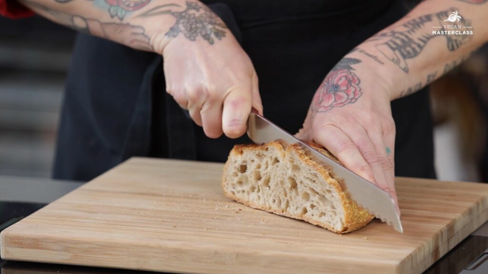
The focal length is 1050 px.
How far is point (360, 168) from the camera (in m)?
1.219
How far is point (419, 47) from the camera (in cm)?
139.6
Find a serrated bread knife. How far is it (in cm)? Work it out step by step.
Position in the image: (348, 177)
Endpoints: (249, 117), (402, 228)
Size in the image = sqrt((402 - 249)**2 + (228 - 117)**2) = 189 px
Actual size ~ 22.0 cm
Depth = focal length * actual size / size in the image = 1050 * 22.0 / 189 = 122.2 cm
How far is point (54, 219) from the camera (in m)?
1.257
